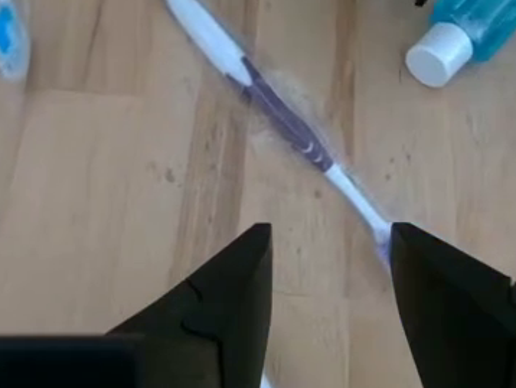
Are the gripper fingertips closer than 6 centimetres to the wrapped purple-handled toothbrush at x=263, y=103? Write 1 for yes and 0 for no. 0
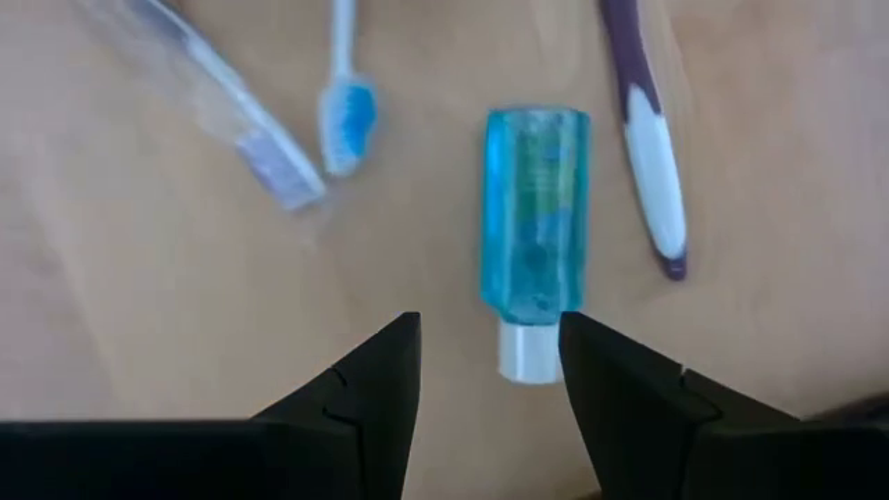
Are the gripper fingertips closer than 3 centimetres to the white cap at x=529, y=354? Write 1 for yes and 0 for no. 0
